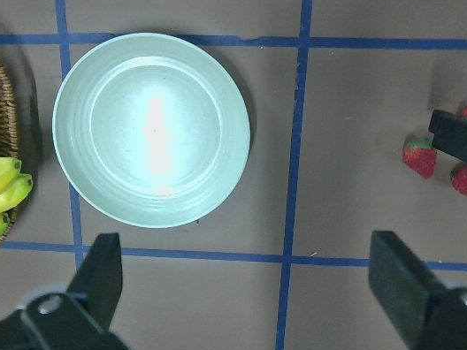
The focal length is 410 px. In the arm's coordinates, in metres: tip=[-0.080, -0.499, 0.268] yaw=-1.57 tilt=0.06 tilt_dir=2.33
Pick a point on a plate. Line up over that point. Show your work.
Plate: at (151, 121)
Going straight down, the gripper lands at: (243, 117)
Gap right in the image ≈ -0.094 m
Gap up in the image ≈ -0.007 m
Image right, in the arm's axes = (cos(yaw), sin(yaw)) = (cos(-1.57), sin(-1.57)) = (0.001, -1.000)
Image up, in the arm's axes = (-sin(yaw), cos(yaw)) = (1.000, 0.001)
Move = gap right * image right + gap up * image up = -0.094 * (0.001, -1.000) + (-0.007) * (1.000, 0.001) = (-0.007, 0.094) m
Target = tip + move = (-0.080, -0.499) + (-0.007, 0.094) = (-0.087, -0.405) m
Distance to move = sqrt((-0.007)^2 + 0.094^2) = 0.094 m
Lined up before moving (within 0.02 m)? 0.094 >= 0.02, so no
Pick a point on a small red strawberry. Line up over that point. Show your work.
Small red strawberry: at (418, 155)
Going straight down, the gripper lands at: (243, 117)
Gap right in the image ≈ 0.168 m
Gap up in the image ≈ -0.037 m
Image right, in the arm's axes = (cos(yaw), sin(yaw)) = (cos(-1.57), sin(-1.57)) = (0.001, -1.000)
Image up, in the arm's axes = (-sin(yaw), cos(yaw)) = (1.000, 0.001)
Move = gap right * image right + gap up * image up = 0.168 * (0.001, -1.000) + (-0.037) * (1.000, 0.001) = (-0.037, -0.168) m
Target = tip + move = (-0.080, -0.499) + (-0.037, -0.168) = (-0.117, -0.667) m
Distance to move = sqrt((-0.037)^2 + (-0.168)^2) = 0.172 m
Lined up before moving (within 0.02 m)? 0.172 >= 0.02, so no
